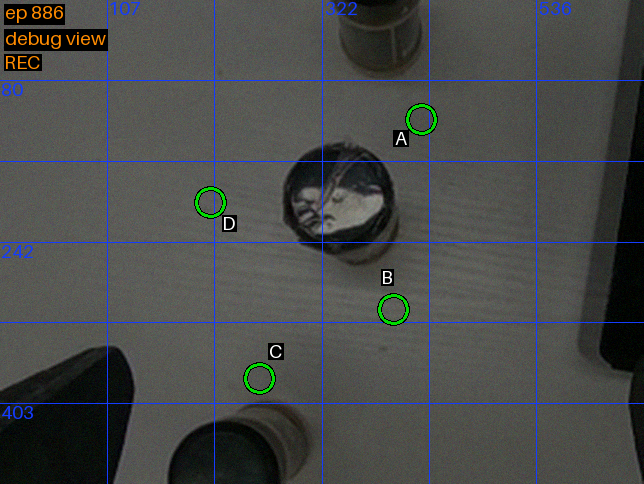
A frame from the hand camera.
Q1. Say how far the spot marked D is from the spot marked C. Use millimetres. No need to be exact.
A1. The straight-line distance between the spot marked D and the spot marked C is 89 millimeters.

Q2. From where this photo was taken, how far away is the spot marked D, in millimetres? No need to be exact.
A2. The scene depth at the spot marked D is 434 millimeters.

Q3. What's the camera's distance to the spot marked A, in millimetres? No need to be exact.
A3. The z-distance from the camera to the spot marked A is 427 millimeters.

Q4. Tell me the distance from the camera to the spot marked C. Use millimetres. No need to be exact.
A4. In this image, the depth of the spot marked C is roughly 422 millimeters.

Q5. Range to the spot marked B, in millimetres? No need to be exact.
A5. The depth of the spot marked B is 419 millimeters.

